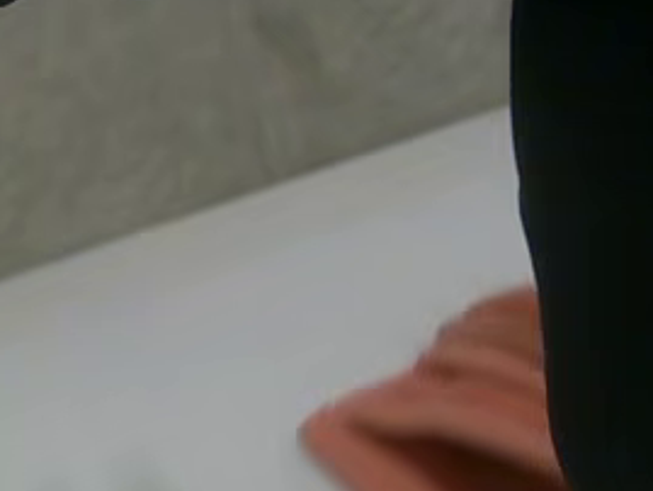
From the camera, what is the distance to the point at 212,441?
1.169 ft

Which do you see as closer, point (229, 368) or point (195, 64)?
point (229, 368)

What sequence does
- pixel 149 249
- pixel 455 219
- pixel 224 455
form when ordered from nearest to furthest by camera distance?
pixel 224 455, pixel 455 219, pixel 149 249

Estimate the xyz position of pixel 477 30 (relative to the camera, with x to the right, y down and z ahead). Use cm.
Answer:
(11.2, -16.2, 77.9)

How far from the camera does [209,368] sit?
0.425 metres

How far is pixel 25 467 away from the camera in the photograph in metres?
0.371

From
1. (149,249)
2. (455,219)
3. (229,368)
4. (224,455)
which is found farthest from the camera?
(149,249)

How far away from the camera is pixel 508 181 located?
587 millimetres

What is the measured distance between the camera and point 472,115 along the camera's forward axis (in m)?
0.792

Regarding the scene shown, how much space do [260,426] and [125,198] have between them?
38.1 cm

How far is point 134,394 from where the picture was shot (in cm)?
41.5

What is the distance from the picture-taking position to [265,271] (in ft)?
1.770

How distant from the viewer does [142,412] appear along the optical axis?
15.60 inches

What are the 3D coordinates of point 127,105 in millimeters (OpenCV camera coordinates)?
(-144, -101, 691)

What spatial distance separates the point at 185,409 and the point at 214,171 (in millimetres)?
359

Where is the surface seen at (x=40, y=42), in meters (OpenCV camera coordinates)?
(-0.199, -0.141, 0.661)

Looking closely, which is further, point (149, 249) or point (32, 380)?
point (149, 249)

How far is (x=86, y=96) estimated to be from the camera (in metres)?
0.679

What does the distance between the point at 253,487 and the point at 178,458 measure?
0.145 feet

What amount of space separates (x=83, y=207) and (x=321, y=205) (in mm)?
179

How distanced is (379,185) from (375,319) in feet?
0.789

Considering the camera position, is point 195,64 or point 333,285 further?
point 195,64

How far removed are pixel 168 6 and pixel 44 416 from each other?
1.201ft
